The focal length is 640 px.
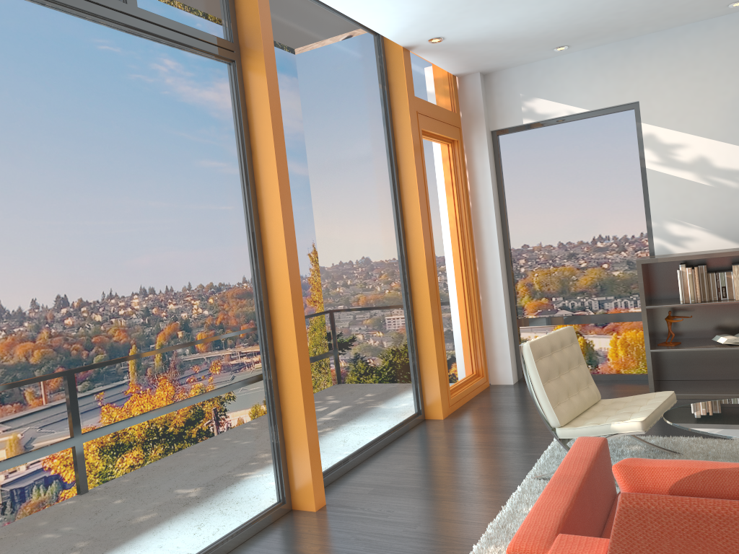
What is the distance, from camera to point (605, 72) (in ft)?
19.5

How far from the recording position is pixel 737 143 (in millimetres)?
5480

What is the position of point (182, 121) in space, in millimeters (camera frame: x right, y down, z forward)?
(-961, -773, 3298)

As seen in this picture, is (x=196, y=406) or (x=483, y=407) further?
(x=483, y=407)

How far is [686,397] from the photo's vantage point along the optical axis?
518 centimetres

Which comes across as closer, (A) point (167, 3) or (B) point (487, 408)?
(A) point (167, 3)

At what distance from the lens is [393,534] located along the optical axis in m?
3.27

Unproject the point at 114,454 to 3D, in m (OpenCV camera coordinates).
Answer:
(-1.10, 0.79, 2.76)

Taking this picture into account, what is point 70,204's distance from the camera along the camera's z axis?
268cm

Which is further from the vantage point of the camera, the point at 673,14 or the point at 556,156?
the point at 556,156

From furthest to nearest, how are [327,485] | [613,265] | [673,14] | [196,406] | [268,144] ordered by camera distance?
[613,265] → [673,14] → [327,485] → [268,144] → [196,406]

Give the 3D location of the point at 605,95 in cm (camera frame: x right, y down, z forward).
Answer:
(219, -164, 596)

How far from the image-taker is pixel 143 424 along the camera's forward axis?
2908 millimetres

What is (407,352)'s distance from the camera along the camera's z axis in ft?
17.6

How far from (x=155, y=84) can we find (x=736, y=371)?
5103 mm

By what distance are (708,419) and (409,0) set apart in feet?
10.5

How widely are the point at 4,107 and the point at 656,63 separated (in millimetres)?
5293

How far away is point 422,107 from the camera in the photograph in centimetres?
561

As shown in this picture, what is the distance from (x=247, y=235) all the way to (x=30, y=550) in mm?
1870

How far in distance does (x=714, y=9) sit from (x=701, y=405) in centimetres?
363

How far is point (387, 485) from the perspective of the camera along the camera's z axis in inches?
157

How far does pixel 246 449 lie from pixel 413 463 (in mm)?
1328

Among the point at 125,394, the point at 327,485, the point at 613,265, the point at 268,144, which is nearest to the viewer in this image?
the point at 125,394
